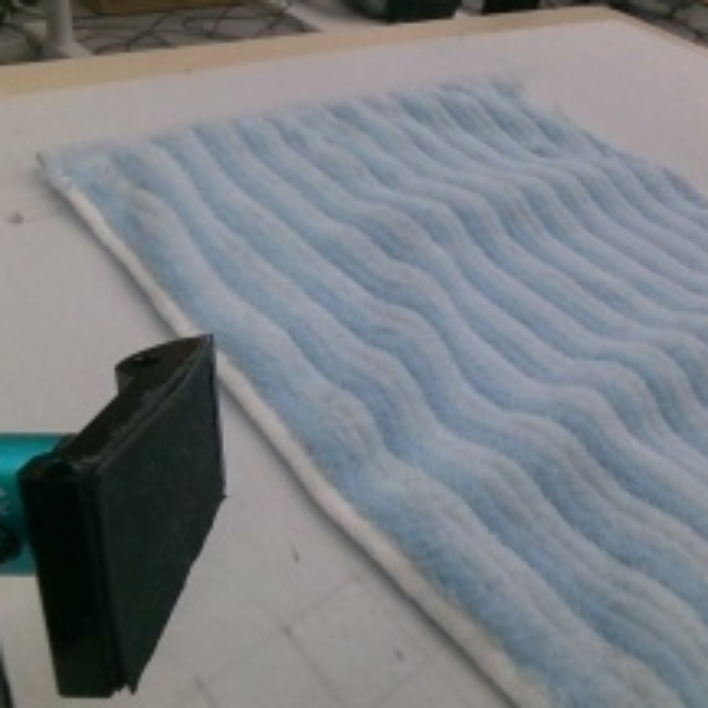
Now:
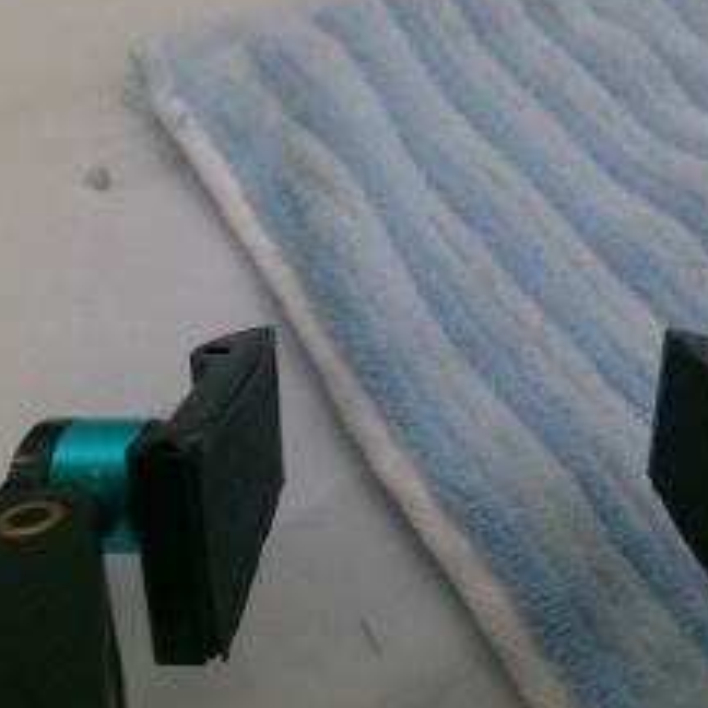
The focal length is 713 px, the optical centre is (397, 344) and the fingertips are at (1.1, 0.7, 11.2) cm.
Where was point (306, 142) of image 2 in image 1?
[144, 195]
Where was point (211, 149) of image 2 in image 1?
[86, 200]
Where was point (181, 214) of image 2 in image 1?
[68, 235]
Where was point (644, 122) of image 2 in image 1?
[349, 191]
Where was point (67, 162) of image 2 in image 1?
out of view
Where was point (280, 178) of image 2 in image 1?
[128, 213]
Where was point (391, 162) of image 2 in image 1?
[195, 206]
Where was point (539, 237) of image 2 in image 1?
[278, 238]
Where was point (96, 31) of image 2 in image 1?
[14, 148]
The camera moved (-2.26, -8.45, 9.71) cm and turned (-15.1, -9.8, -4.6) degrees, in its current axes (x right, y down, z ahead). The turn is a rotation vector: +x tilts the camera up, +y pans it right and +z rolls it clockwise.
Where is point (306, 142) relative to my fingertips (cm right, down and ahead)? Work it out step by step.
Same point in image 1: (144, 195)
Lens distortion: small
Corrected for the turn = (144, 195) rotated by (15.1, 9.8, 4.6) degrees = (278, -23)
Parallax in y = -23 − 142 = -165 px
Pixels from centre = -23 − 344 = -367 px
Depth = (focal length × move down − pixels from centre × move ahead) ÷ parallax = (713 × (-8.45) − (-367) × 9.71) ÷ (-165) = (-6024.85 − (-3563.57)) ÷ (-165) = -2461.28 ÷ (-165) = 14.9 cm
Right of the camera = (x − centre x) × depth ÷ focal length = (306 − 397) × 14.9 ÷ 713 = -1.9 cm
Down from the camera = (y − centre y) × depth ÷ focal length = (142 − 344) × 14.9 ÷ 713 = -4.2 cm
From the fingertips = (right, down, depth) − fingertips = (-1.9, -4.2, 14.9) − (1.1, 0.7, 11.2) = (-3.0, -4.9, 3.7) cm
Between the fingers? no
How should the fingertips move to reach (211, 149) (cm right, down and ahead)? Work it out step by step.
Same point in image 1: (86, 200)
Lens distortion: small
Corrected for the turn = (86, 200) rotated by (15.1, 9.8, 4.6) degrees = (221, -18)
Parallax in y = -18 − 149 = -167 px
Pixels from centre = -18 − 344 = -362 px
Depth = (focal length × move down − pixels from centre × move ahead) ÷ parallax = (713 × (-8.45) − (-362) × 9.71) ÷ (-167) = (-6024.85 − (-3515.02)) ÷ (-167) = -2509.83 ÷ (-167) = 15.0 cm
Right of the camera = (x − centre x) × depth ÷ focal length = (211 − 397) × 15.0 ÷ 713 = -3.9 cm
Down from the camera = (y − centre y) × depth ÷ focal length = (149 − 344) × 15.0 ÷ 713 = -4.1 cm
From the fingertips = (right, down, depth) − fingertips = (-3.9, -4.1, 15.0) − (1.1, 0.7, 11.2) = (-5.0, -4.8, 3.8) cm
Between the fingers? no
